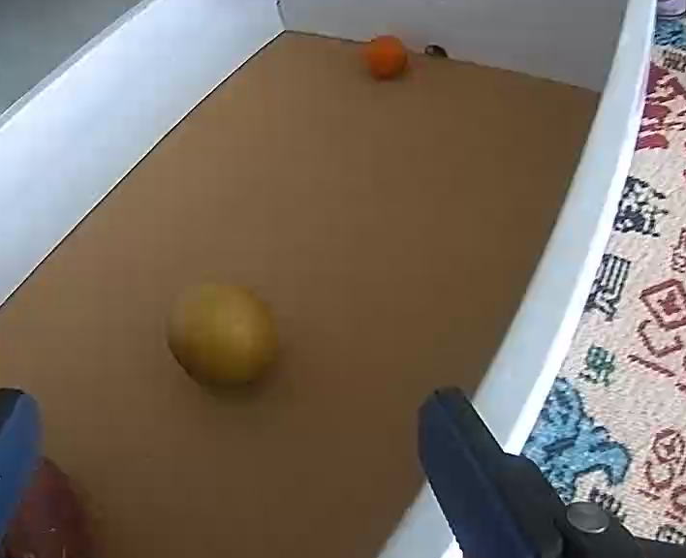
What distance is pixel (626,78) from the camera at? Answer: Roughly 22 cm.
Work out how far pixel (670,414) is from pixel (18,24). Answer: Roughly 257 cm.
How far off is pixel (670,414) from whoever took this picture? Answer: Roughly 23 cm.
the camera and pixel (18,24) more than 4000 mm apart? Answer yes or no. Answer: No.
